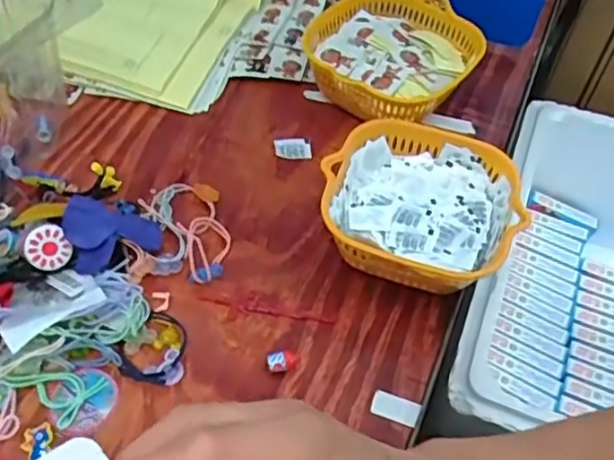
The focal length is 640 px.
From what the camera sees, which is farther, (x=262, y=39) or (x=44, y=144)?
(x=262, y=39)

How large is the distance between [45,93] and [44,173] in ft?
0.28

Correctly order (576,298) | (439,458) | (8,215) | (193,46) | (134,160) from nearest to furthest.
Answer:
(439,458) → (8,215) → (134,160) → (193,46) → (576,298)

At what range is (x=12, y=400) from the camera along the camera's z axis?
1.358ft

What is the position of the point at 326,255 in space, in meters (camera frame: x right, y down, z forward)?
(0.015, 0.020, 0.499)

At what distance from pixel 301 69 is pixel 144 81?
0.496 ft

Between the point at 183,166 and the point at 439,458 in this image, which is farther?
the point at 183,166

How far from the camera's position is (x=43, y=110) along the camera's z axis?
0.57 m

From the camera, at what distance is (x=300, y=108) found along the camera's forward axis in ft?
2.01

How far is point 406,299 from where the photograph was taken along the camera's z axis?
0.48 metres

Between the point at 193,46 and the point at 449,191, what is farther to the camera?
the point at 193,46

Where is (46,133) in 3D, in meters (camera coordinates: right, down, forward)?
(-0.225, -0.083, 0.553)

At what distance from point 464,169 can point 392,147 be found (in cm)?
6.2

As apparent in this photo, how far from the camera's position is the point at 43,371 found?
0.42 meters

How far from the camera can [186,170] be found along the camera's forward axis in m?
0.56

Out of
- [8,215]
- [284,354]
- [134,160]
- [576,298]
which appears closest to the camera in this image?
[284,354]

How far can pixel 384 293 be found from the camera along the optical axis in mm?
484

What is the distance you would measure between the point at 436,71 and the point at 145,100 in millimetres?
271

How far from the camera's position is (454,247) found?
47.4 cm

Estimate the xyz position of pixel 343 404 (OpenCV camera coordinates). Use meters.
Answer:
(0.025, 0.118, 0.432)

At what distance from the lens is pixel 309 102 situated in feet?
2.03

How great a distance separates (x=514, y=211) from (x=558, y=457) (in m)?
0.20

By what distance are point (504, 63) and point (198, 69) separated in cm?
31.1
